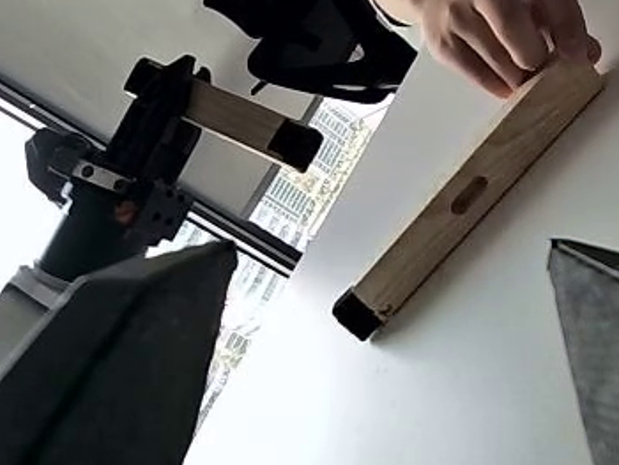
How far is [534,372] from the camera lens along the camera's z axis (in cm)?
23.5

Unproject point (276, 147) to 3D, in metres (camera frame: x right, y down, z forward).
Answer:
(-0.017, -0.046, 0.292)

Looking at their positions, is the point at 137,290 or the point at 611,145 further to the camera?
the point at 611,145

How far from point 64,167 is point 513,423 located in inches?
10.77

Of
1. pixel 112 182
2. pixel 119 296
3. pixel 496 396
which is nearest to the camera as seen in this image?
pixel 119 296

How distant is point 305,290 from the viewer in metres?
0.564

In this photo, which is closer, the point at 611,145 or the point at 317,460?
the point at 611,145

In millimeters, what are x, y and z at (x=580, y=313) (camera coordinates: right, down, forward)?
(44, 13, 83)

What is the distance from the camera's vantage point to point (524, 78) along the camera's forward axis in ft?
1.030

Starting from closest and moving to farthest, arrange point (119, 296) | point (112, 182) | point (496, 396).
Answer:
1. point (119, 296)
2. point (496, 396)
3. point (112, 182)

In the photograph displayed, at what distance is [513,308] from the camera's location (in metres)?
0.268

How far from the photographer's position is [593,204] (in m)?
0.257

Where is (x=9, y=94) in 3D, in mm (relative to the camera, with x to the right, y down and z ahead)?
(-699, -328, 1386)

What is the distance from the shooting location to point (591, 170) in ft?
0.895

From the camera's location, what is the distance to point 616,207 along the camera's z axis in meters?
0.243

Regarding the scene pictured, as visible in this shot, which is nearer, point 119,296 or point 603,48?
point 119,296

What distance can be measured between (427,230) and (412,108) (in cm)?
30.2

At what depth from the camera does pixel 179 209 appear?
329 mm

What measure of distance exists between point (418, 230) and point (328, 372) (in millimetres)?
139

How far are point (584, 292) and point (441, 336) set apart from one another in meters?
0.240

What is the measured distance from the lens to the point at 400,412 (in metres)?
0.308

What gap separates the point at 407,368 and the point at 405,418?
0.032m

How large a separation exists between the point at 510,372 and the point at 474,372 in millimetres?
25
